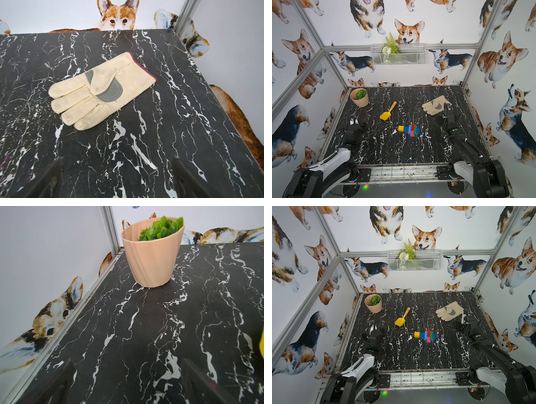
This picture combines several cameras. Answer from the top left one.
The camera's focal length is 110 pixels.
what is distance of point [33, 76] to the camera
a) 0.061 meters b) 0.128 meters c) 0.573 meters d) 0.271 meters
d
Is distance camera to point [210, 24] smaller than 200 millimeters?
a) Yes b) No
b
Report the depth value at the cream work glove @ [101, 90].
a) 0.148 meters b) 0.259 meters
b
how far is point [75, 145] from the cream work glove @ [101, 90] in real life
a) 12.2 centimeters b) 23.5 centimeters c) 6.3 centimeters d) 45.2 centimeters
a
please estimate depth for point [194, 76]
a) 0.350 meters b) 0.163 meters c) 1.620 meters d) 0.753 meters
a
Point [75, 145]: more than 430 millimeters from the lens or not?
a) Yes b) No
b
